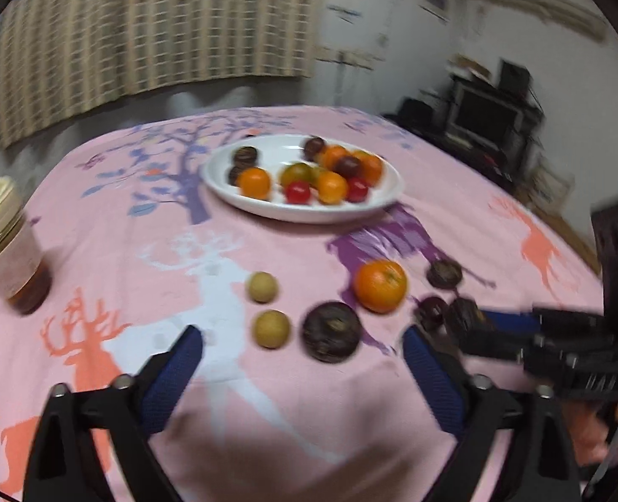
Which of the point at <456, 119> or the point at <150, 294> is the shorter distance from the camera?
the point at <150, 294>

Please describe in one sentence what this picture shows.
A robotic gripper is positioned over a table with a pink patterned cloth, on which several small round fruits lie near a white dish holding more fruit.

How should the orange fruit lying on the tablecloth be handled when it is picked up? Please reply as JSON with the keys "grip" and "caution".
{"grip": "gentle, from opposite sides", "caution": "avoid squeezing hard, and do not let it roll away"}

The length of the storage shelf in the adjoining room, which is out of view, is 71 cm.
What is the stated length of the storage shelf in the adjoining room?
It is 71 cm.

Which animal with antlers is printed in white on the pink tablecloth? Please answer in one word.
Deer

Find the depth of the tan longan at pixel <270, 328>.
~6.1 inches

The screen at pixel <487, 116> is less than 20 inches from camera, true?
no

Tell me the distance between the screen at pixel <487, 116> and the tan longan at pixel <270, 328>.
~64.4 inches

